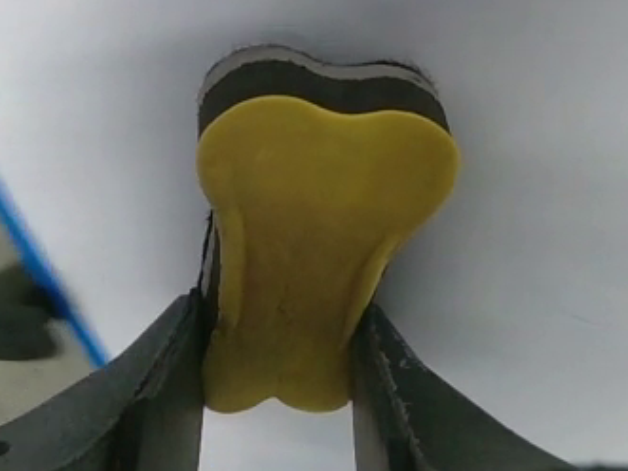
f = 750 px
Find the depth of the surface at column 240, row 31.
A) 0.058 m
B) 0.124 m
B) 0.124 m

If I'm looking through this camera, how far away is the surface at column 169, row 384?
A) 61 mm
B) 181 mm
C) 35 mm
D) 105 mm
D) 105 mm

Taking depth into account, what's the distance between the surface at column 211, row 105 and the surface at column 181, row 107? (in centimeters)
2.2 cm

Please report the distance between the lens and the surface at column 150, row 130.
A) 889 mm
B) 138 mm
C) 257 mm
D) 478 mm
B) 138 mm

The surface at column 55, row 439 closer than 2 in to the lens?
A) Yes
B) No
B) No

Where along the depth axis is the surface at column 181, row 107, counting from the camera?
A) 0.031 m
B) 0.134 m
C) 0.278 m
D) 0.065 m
B) 0.134 m

